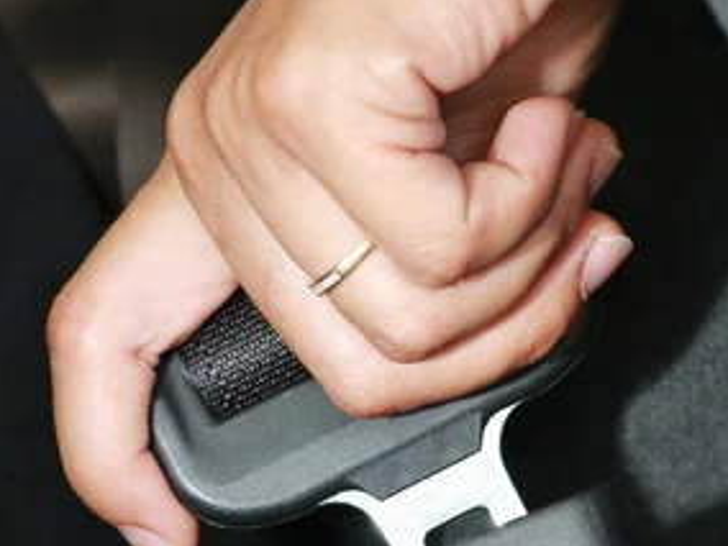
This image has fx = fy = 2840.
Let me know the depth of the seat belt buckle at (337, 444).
It's about 50.3 cm away.
